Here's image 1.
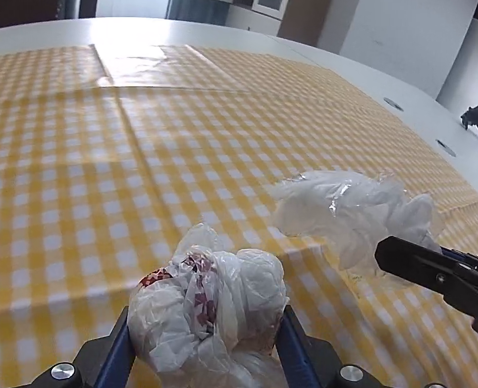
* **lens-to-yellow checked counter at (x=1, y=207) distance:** 164 mm
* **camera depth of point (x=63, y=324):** 124 mm
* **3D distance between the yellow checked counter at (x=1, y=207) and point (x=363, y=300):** 256 mm
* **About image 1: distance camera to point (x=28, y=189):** 184 mm
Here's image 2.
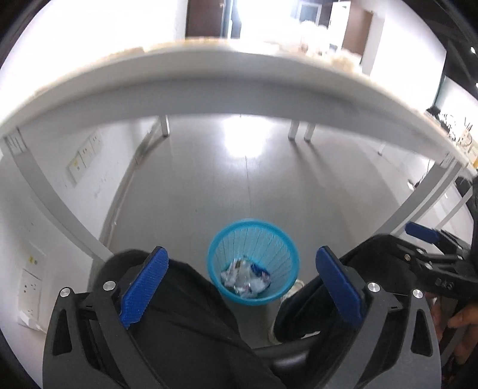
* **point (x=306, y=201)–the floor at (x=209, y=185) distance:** 565 mm
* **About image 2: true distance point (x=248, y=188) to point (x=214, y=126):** 737 mm
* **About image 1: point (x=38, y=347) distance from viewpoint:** 110 mm
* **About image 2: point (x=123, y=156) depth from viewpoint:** 877 mm
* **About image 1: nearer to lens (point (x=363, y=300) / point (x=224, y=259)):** point (x=224, y=259)
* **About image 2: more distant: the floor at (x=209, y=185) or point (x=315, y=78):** the floor at (x=209, y=185)
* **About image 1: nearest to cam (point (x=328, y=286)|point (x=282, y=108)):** point (x=328, y=286)
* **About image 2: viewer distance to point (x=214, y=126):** 1453 mm
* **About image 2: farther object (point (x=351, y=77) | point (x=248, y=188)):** point (x=248, y=188)
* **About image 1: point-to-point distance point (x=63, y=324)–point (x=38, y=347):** 18 mm
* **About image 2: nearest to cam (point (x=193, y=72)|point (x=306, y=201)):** point (x=193, y=72)
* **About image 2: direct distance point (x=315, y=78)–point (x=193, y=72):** 95 mm
